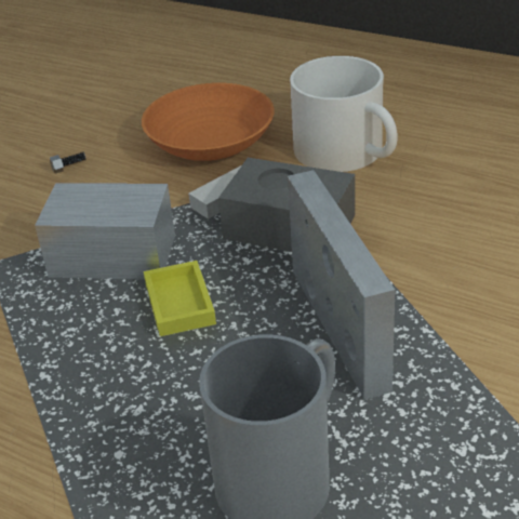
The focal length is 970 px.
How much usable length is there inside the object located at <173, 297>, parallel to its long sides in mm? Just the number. 61
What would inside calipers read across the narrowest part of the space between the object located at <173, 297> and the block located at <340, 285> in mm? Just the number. 79
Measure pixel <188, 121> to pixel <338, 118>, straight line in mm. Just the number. 196
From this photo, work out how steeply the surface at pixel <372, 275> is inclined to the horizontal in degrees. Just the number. 0
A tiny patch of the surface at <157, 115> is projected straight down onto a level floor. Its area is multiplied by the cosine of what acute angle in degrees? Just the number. 56
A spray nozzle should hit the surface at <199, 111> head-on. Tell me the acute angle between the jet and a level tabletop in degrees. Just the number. 50
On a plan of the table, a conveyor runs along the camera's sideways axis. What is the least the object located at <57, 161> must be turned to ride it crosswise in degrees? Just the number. 67
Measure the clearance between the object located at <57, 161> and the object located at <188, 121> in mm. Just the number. 67
